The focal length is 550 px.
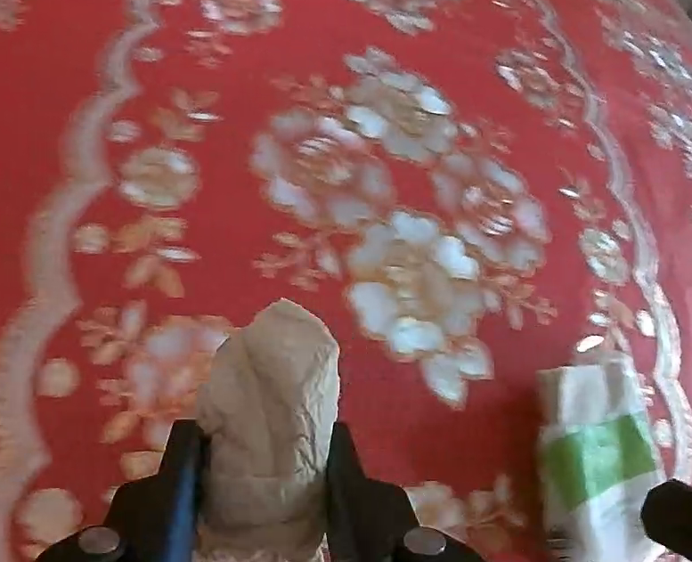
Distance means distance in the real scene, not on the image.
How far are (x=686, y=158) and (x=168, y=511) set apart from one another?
0.37 metres

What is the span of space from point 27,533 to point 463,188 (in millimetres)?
208

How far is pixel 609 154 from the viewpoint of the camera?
0.923ft

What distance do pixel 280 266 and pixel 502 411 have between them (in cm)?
9.3

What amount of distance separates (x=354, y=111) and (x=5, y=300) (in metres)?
0.16

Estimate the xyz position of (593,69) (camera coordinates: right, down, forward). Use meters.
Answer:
(0.173, -0.143, 0.328)

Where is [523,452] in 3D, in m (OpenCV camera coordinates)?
(0.064, 0.058, 0.180)

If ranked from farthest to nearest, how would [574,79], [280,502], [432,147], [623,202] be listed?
[574,79]
[623,202]
[432,147]
[280,502]

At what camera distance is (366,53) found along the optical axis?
0.854 ft

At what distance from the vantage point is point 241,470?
0.10m

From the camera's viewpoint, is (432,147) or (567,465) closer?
(567,465)

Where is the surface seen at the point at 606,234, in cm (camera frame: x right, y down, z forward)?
(12.8, -2.3, 24.7)

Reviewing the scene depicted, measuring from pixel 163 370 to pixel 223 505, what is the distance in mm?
69

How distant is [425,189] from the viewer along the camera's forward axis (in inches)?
8.82

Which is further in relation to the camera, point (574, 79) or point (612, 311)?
point (574, 79)

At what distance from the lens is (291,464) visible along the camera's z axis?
102 millimetres

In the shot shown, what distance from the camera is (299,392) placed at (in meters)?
0.10

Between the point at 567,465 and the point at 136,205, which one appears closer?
the point at 567,465

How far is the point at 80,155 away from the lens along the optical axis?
0.19 metres

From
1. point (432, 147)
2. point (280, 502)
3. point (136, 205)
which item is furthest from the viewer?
point (432, 147)

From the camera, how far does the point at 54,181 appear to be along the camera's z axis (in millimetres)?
180

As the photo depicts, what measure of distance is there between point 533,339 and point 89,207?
0.17 m

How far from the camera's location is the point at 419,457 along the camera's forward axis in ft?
0.56
